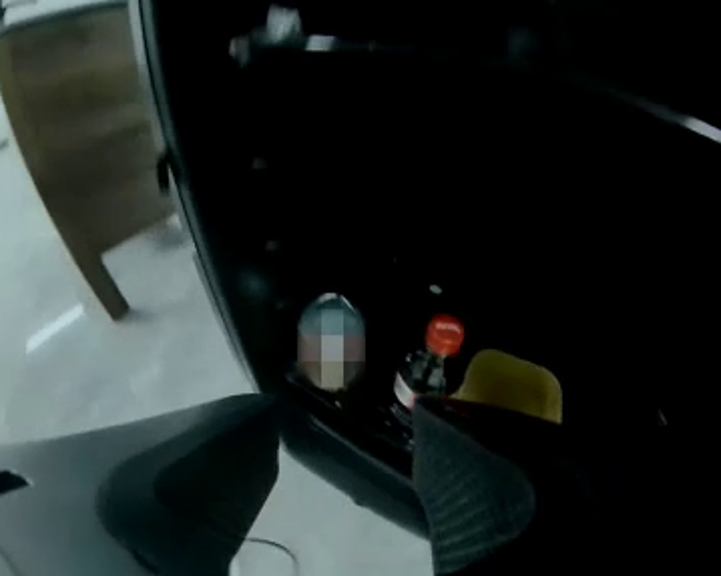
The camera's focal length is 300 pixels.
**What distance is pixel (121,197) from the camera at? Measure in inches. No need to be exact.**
~24 inches

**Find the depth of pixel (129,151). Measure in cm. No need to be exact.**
~57 centimeters

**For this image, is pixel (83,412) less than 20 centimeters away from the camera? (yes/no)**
No

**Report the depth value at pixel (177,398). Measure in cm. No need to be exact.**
~60 centimeters

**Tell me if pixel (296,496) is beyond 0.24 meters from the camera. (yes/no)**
Yes

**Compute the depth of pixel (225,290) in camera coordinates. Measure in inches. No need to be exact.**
~9 inches

